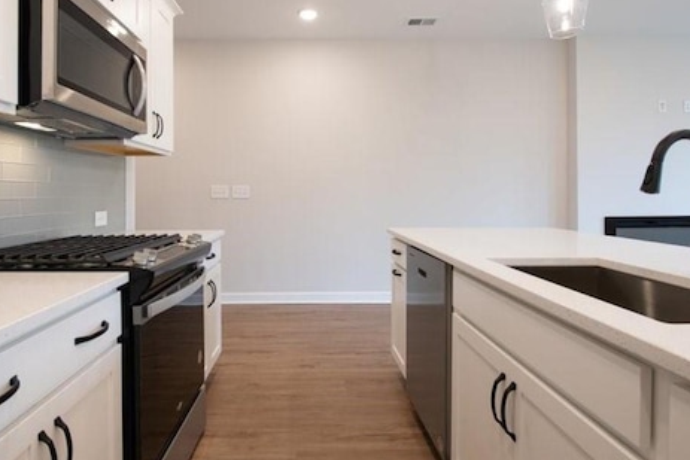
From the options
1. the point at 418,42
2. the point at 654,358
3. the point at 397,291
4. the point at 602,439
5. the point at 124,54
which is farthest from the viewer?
the point at 418,42

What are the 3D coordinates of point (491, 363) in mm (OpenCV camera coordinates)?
(417, 384, 1311)

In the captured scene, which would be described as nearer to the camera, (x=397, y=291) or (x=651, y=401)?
(x=651, y=401)

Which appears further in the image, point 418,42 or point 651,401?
point 418,42

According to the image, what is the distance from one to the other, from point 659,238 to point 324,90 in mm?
3657

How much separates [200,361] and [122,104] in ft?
3.81

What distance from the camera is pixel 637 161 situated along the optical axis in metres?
4.43

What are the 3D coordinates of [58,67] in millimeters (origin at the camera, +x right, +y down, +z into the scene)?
(-859, -487, 1130)

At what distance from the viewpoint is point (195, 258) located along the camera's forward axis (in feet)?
5.52

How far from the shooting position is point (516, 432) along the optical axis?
117cm

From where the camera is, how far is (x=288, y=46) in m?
4.02

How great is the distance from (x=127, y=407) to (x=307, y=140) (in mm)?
3295

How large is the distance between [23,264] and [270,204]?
3.03 metres

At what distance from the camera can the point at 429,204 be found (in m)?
4.37

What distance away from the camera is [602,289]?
1.58 m

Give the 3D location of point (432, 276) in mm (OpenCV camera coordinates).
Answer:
(355, 183, 1811)

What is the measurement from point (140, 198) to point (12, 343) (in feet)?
11.8

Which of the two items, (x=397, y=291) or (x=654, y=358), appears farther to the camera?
(x=397, y=291)

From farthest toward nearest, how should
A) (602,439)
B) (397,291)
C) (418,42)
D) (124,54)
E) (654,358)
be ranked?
1. (418,42)
2. (397,291)
3. (124,54)
4. (602,439)
5. (654,358)

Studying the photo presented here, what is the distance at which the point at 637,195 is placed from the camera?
176 inches

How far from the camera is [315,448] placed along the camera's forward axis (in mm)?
1938

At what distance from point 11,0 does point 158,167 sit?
10.1ft

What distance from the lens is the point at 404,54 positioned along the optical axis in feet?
13.7
